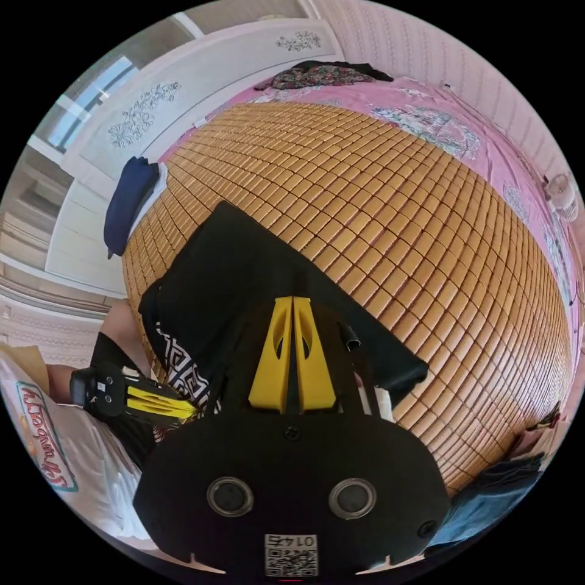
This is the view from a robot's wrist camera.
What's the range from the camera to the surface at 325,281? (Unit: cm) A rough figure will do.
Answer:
21 cm
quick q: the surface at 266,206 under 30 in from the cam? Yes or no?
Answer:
Yes
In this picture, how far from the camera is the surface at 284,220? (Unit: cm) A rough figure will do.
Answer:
25 cm
